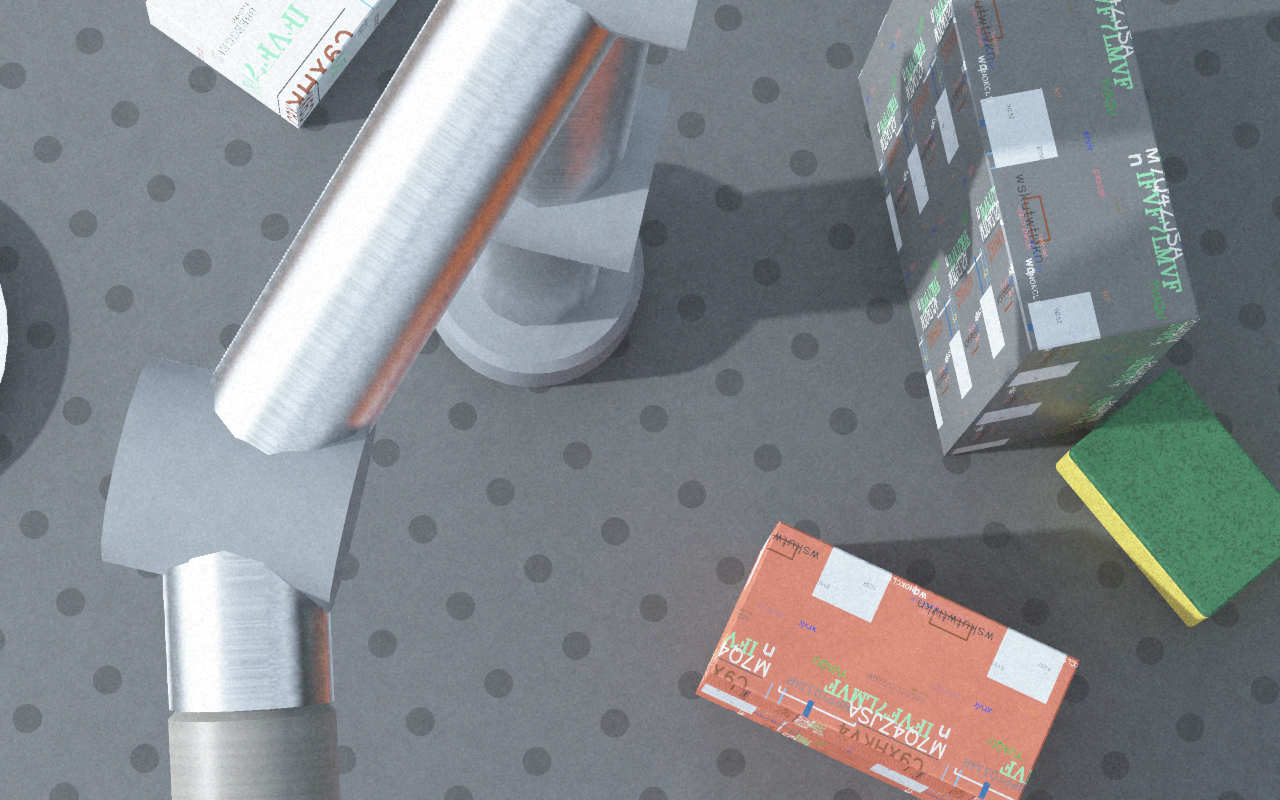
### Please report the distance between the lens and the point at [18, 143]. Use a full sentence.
Relative to the camera, the point at [18, 143] sits at a depth of 144 centimeters.

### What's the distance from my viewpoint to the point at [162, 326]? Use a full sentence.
Looking through the camera, the point at [162, 326] is about 143 centimeters away.

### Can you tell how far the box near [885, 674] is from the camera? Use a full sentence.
The box near [885, 674] appears at a camera distance of 135 centimeters.

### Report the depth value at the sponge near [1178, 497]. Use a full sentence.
The z-distance from the camera to the sponge near [1178, 497] is 141 centimeters.

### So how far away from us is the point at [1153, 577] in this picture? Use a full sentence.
The point at [1153, 577] appears at a camera distance of 143 centimeters.

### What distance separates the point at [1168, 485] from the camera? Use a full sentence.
The point at [1168, 485] lies at roughly 141 centimeters from the camera.

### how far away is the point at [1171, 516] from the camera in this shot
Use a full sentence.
The z-distance from the camera to the point at [1171, 516] is 140 centimeters.

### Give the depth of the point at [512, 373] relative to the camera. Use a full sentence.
The point at [512, 373] sits 141 centimeters from the camera.

